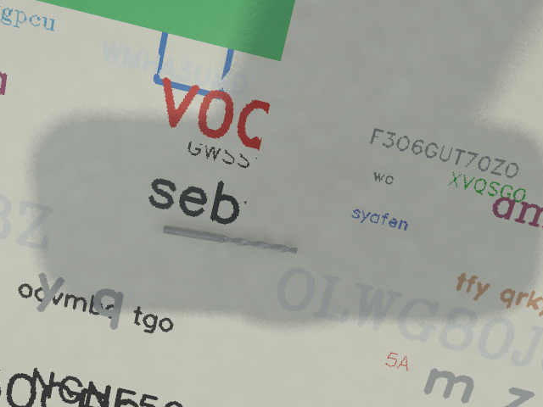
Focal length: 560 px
distance from camera to the surface at (527, 121) ... 0.210 m.
the surface at (281, 69) camera distance ... 0.209 m.
the surface at (123, 317) range from camera ... 0.234 m.
